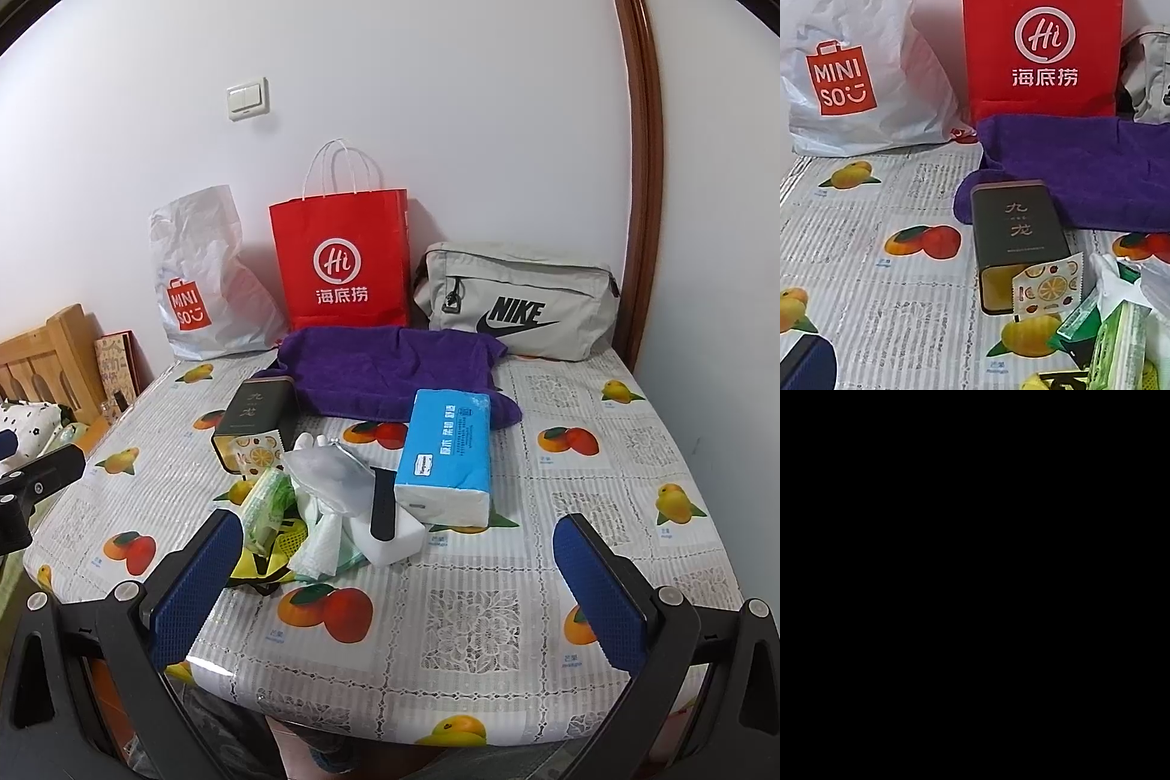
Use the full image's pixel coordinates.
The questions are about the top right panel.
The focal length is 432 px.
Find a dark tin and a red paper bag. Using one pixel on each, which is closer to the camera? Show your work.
Dark tin: at (1017, 242), depth ≈ 36.8 cm
Red paper bag: at (1042, 38), depth ≈ 57.5 cm
Depths: 36.8 < 57.5
Answer: dark tin
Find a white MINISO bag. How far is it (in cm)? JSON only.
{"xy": [849, 59], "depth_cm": 48.5}
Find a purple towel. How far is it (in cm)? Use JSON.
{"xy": [1102, 172], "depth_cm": 56.2}
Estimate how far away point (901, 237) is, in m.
0.464
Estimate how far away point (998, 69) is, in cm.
60.5
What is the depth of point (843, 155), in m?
0.598
